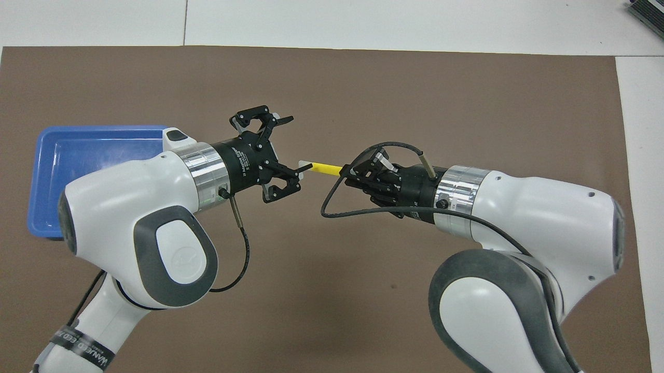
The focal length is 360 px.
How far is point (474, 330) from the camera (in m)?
0.30
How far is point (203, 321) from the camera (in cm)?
82.5
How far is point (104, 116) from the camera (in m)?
0.90
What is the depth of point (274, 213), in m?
0.87
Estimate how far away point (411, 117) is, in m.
0.91
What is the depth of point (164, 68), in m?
0.92
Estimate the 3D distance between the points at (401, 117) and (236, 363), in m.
0.71
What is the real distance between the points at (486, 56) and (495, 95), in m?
0.11
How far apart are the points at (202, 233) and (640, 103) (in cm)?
111.3
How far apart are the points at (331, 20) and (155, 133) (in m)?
0.54
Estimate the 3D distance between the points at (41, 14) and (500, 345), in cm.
126.7
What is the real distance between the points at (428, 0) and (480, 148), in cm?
43.0
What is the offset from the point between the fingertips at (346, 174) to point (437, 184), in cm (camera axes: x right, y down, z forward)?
10.5, 1.7, -15.2
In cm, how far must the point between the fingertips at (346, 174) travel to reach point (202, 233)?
25.5
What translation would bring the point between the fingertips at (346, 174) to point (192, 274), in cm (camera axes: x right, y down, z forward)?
-17.9, 11.8, -18.8
